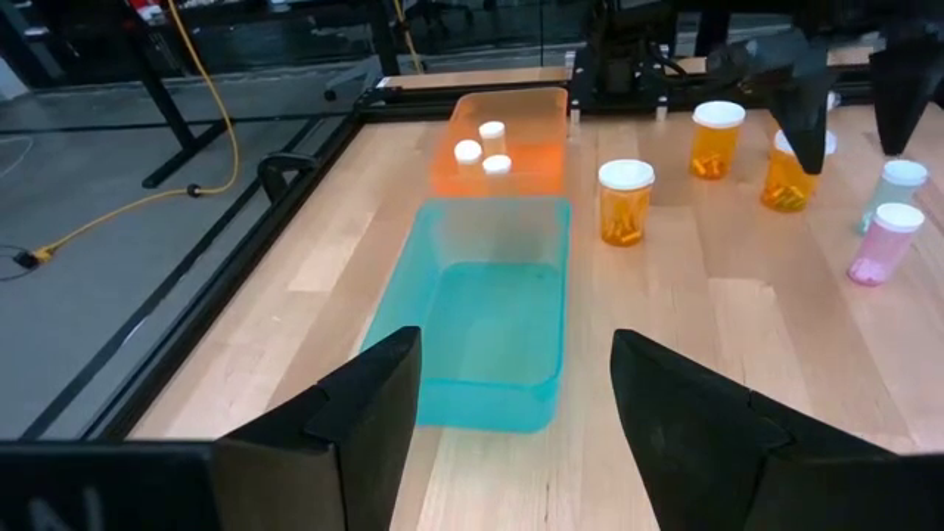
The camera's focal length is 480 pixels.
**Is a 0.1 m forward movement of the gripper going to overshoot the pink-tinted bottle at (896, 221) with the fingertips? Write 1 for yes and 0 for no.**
0

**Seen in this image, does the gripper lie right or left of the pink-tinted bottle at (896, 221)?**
Left.

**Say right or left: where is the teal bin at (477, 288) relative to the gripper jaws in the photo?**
Left.

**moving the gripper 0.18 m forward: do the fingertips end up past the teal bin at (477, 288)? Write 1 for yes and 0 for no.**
0

